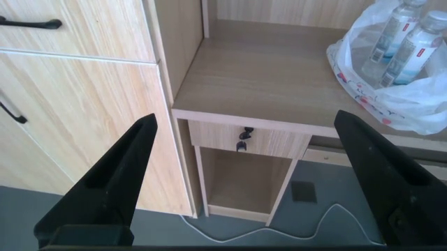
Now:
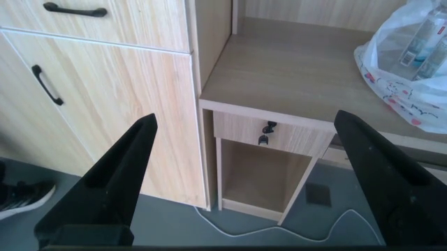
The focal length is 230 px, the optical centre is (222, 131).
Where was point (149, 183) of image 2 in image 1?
hidden
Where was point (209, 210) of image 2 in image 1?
[195, 217]
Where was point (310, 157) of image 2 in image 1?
[290, 159]
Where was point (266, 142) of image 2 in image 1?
[244, 148]
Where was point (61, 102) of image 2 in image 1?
[25, 120]
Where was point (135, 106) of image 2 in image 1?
[105, 119]
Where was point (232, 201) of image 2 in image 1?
[218, 206]
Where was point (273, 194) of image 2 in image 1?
[259, 196]
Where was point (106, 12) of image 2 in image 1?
[61, 24]
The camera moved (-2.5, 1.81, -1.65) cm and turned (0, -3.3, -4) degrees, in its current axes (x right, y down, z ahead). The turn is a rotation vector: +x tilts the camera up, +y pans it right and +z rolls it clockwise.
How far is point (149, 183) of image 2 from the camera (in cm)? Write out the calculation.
Same point in image 1: hidden, so can't triangulate
Estimated depth ≈ 93.6 cm
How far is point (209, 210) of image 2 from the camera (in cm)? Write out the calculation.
Same point in image 1: (195, 217)
Lens distortion: small
Corrected for the turn = (195, 217) rotated by (0, 3.3, 4) degrees = (202, 215)
Disparity in x = 202 − 209 = -7 px, too small to triangulate
Estimated depth ≈ 101.2 cm
